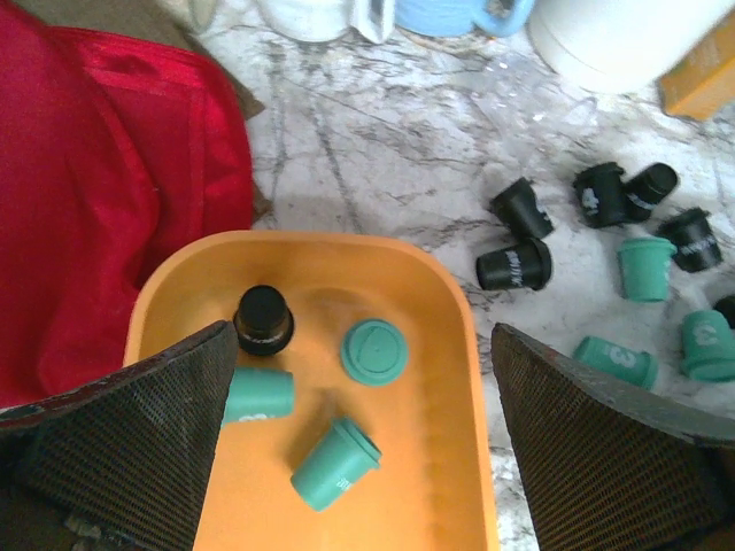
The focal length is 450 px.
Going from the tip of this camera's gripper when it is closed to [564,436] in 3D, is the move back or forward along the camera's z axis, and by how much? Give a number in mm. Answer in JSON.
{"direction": "back", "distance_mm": 55}

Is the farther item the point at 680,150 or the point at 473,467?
the point at 680,150

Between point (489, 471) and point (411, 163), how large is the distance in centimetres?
21.7

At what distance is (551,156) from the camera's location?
358mm

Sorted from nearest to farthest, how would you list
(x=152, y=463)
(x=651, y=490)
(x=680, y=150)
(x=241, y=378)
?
1. (x=651, y=490)
2. (x=152, y=463)
3. (x=241, y=378)
4. (x=680, y=150)

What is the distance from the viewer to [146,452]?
0.091m

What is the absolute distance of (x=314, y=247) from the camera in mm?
236

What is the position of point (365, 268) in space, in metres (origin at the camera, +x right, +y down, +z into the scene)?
(-0.001, -0.005, 0.257)

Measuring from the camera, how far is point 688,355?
0.996 ft

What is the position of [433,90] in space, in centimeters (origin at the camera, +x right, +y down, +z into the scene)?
(5.3, -15.1, 36.1)

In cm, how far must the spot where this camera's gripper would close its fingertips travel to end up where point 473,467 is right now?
10.8

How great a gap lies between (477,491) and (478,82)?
0.311 m

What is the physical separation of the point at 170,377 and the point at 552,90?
1.283ft

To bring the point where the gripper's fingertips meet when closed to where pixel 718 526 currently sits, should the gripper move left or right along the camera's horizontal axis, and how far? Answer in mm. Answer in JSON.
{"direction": "right", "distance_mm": 51}

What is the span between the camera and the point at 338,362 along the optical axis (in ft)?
0.895

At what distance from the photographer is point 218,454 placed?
9.64 inches

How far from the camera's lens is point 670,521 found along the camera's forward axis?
0.064 metres

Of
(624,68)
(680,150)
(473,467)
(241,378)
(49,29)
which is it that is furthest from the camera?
(680,150)

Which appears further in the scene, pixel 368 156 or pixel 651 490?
pixel 368 156

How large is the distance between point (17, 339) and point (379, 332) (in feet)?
0.600

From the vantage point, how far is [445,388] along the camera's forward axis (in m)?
0.246

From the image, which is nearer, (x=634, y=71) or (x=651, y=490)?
(x=651, y=490)

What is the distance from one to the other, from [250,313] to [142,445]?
14.3 cm

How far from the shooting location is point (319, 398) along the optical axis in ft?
0.867

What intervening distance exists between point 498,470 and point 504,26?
0.320 meters

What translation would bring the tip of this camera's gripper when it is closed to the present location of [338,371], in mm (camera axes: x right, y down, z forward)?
(-11, 39, 122)

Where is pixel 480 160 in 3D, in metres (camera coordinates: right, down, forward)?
(0.087, -0.090, 0.346)
